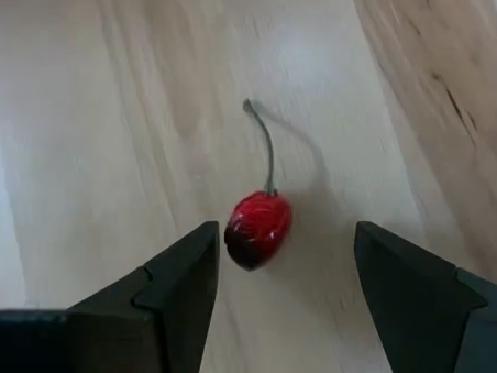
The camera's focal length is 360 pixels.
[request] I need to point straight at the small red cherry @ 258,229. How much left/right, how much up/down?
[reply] left by 0.01 metres, then up by 0.01 metres
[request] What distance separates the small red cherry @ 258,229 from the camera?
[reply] 0.10 metres
